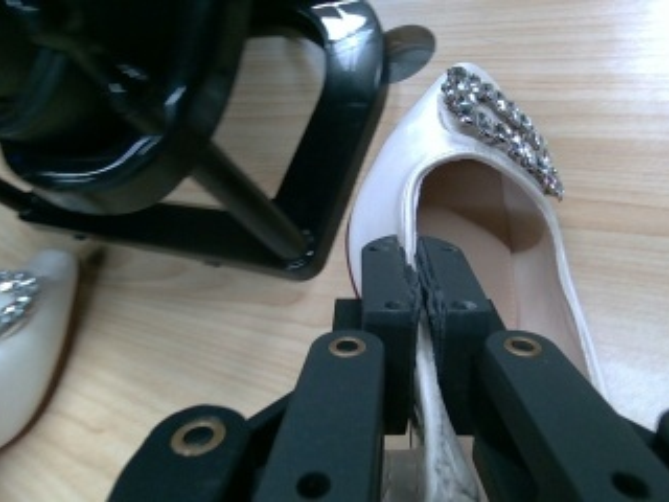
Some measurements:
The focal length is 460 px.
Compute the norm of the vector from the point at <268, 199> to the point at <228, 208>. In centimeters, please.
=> Just about 1.8cm.
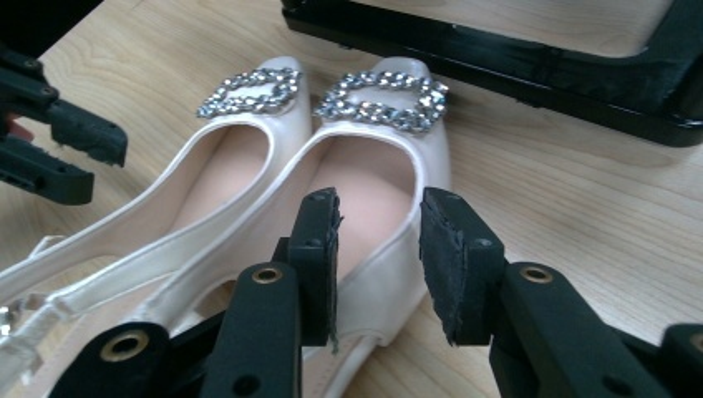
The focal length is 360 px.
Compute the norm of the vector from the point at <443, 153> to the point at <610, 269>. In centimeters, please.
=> Just about 8.1cm.
